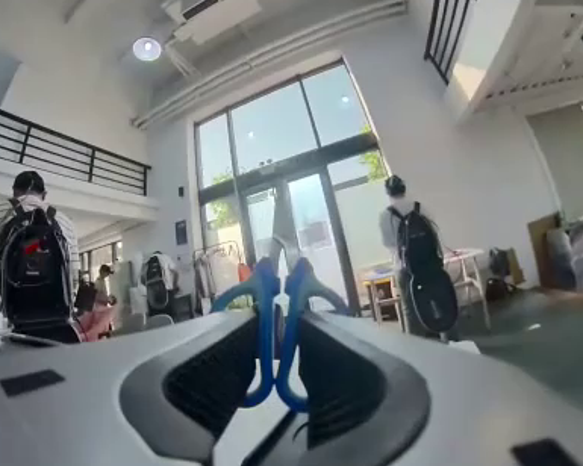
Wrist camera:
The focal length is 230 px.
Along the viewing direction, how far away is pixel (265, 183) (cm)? 411.6 centimeters
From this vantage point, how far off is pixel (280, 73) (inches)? 153.3 inches
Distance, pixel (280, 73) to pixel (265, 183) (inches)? 91.2 inches
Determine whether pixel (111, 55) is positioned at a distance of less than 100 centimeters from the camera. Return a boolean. false
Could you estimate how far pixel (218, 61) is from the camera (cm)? 414.7 centimeters
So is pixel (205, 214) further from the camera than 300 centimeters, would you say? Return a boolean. true
